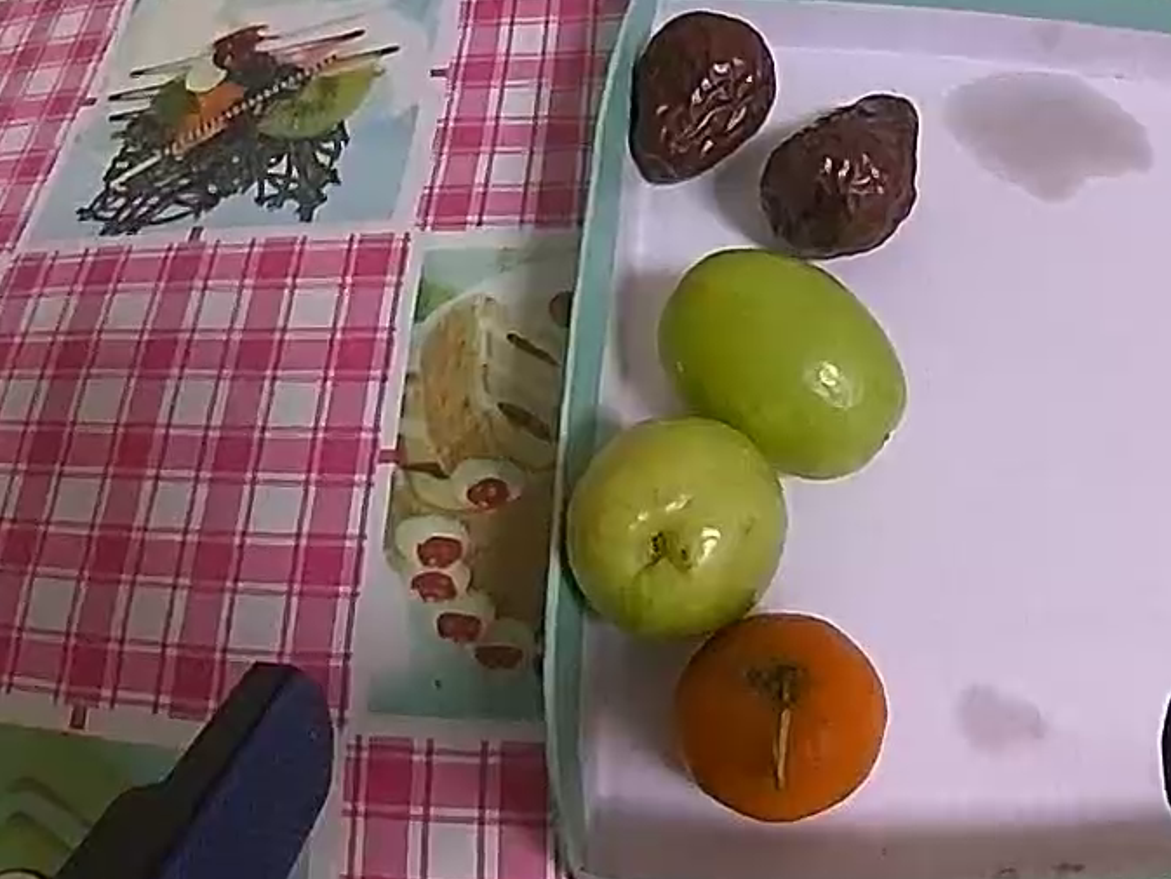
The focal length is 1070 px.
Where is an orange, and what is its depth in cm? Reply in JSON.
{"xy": [778, 693], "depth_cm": 16.0}
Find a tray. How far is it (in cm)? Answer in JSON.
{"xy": [1126, 483], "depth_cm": 21.5}
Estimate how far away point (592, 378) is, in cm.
20.6
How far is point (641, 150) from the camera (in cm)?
24.5
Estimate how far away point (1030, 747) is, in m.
0.18
